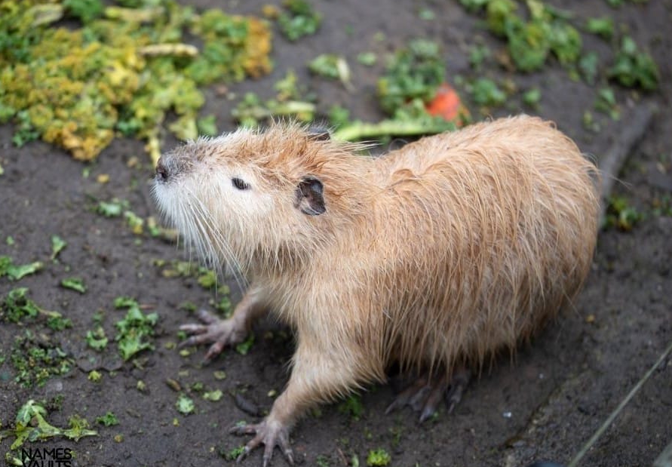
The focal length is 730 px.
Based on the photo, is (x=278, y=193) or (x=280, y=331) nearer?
(x=278, y=193)

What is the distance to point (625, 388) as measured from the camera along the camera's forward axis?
4.01 metres

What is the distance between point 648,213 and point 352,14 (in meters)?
2.77

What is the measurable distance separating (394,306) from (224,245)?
86cm

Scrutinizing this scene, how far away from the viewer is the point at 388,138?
504 cm

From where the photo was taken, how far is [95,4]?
17.1ft

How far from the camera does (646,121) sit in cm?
559

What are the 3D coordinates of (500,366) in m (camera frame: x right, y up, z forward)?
(0.94, -0.76, 4.15)

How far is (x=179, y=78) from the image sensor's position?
16.8ft

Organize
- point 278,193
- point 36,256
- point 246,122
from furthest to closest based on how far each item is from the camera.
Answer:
point 246,122 → point 36,256 → point 278,193

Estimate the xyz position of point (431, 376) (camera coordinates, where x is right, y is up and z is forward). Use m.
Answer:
(0.52, -0.78, 3.99)

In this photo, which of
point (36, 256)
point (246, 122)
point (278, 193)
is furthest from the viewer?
point (246, 122)

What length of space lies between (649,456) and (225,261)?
231cm

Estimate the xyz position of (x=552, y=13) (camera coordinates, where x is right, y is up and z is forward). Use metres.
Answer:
(1.86, 1.90, 6.23)

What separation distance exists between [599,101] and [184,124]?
10.6ft

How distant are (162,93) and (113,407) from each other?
228 centimetres

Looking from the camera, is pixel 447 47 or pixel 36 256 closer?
pixel 36 256

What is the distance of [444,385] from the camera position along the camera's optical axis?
157 inches

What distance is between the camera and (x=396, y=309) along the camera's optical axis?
3495 millimetres

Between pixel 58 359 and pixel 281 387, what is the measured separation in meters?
1.16

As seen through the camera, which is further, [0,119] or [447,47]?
[447,47]

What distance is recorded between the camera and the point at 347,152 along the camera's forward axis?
140 inches

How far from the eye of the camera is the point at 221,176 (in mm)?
3342
